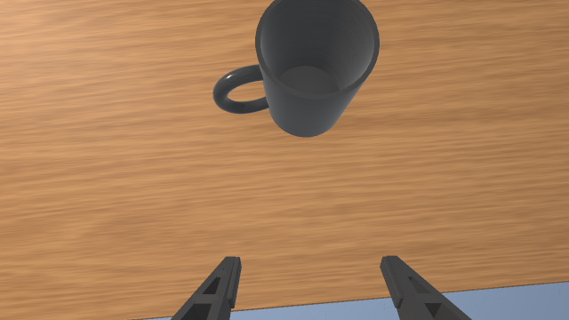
teleop check: sideways distance from claw to the spot at [420, 95] in cm? Leave out the unit. Count right as positive.

11.4

Which is closer to the hand's fingertips, the spot at [317, 78] or the spot at [28, 141]?

spot at [317, 78]

how far in front of the tool tip is the mug near [306, 63], along the approach
(Unit: cm) Leave out the unit.

16.2

Along the gripper's pointing direction, would the spot at [420, 95] lie beyond a 30 cm advance?

no

Estimate the vertical offset, in the tool frame, from the end-effector axis to the mug near [306, 63]. (Unit: cm) Leave out the unit. Use signs: + is up.

6.2

Gripper vs the spot at [420, 95] in the camera picture: move up or move down to point straight at it?

up

